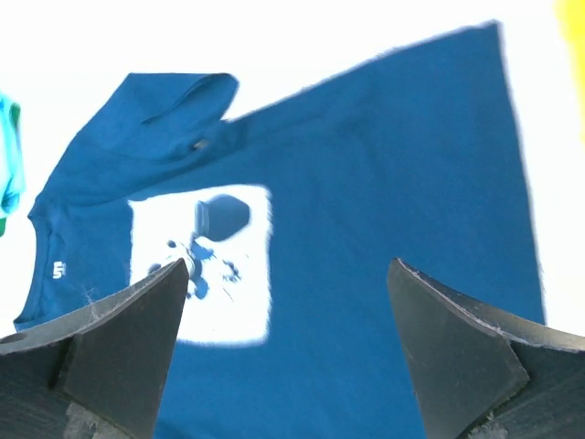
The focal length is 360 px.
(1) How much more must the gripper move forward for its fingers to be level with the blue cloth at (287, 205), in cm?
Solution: 19.3 cm
